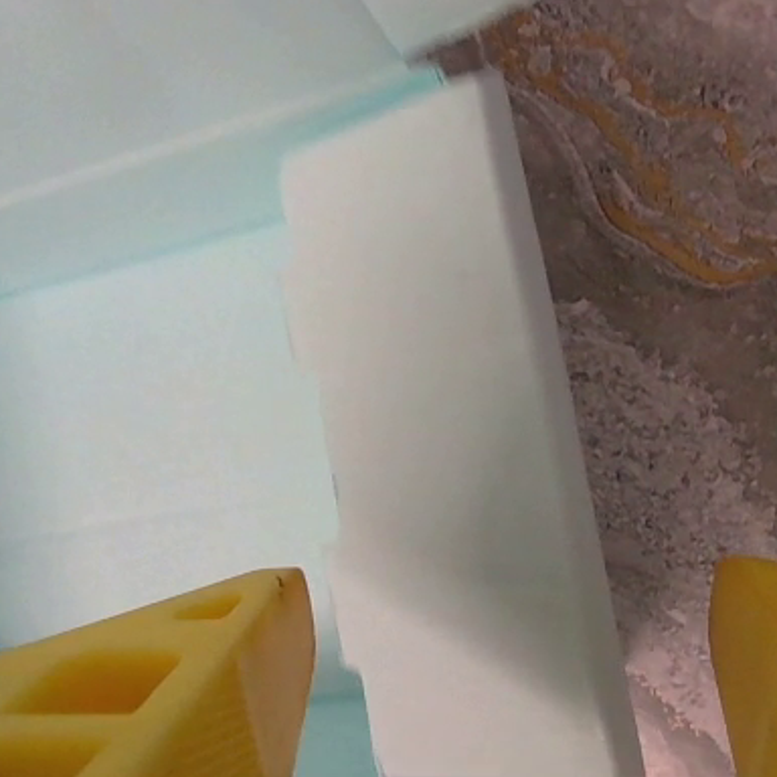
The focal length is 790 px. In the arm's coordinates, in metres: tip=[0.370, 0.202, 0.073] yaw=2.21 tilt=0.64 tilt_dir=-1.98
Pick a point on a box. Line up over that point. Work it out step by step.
Box: at (205, 312)
Going straight down, the gripper lands at: (541, 580)
Offset right in the image ≈ -0.083 m
Offset up in the image ≈ 0.041 m
Image right, in the arm's axes = (cos(yaw), sin(yaw)) = (cos(2.21), sin(2.21)) = (-0.597, 0.803)
Image up, in the arm's axes = (-sin(yaw), cos(yaw)) = (-0.803, -0.597)
Move = offset right × image right + offset up × image up = -0.083 × (-0.597, 0.803) + 0.041 × (-0.803, -0.597) = (0.017, -0.091) m
Target = tip + move = (0.370, 0.202) + (0.017, -0.091) = (0.387, 0.111) m
Length of the move = √(0.017² + (-0.091)²) = 0.093 m
Lined up already (within 0.02 m)? 0.093 ≥ 0.02, so no
